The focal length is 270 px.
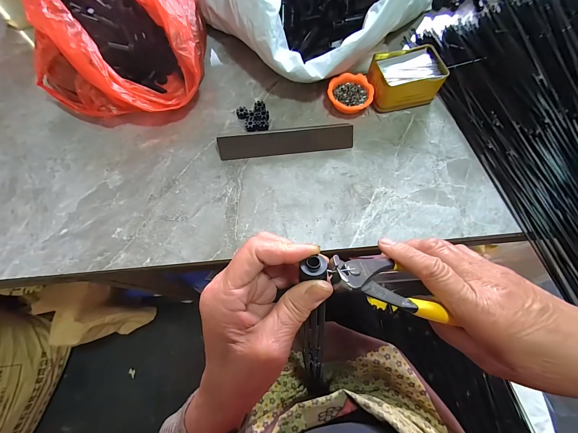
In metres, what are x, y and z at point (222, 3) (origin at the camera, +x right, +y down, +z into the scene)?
(-0.118, -0.380, 0.482)

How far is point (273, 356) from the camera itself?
16.9cm

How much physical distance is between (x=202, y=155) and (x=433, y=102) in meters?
0.424

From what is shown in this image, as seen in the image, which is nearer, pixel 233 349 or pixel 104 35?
pixel 233 349

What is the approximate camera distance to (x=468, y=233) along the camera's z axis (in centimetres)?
40.4

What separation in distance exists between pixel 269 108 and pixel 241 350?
1.357 ft

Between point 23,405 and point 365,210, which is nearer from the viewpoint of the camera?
point 365,210

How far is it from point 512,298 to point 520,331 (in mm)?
20

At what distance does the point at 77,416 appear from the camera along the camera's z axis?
105.6 centimetres

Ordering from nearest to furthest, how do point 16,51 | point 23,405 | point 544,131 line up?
1. point 544,131
2. point 16,51
3. point 23,405

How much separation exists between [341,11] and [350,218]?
376 mm

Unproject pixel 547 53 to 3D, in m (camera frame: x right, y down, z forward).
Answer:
(0.429, -0.271, 0.450)

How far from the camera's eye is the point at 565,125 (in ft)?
1.401

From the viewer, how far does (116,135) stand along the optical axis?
45.1 centimetres

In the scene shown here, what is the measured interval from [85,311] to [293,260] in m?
0.806

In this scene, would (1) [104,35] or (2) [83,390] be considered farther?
(2) [83,390]

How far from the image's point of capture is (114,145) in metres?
0.443

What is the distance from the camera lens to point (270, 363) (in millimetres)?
169

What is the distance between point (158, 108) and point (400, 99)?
15.94 inches

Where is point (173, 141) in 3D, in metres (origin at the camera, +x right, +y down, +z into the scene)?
(-0.192, -0.126, 0.453)

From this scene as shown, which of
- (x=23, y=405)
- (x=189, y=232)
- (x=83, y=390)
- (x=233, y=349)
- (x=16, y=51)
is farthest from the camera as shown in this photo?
(x=83, y=390)

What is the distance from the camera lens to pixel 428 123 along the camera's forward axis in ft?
1.579

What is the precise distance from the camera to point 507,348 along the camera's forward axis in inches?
6.77
